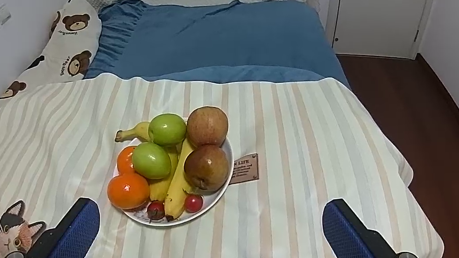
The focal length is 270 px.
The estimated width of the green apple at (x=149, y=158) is 2.2 inches.
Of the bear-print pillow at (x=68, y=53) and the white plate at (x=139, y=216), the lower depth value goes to the white plate.
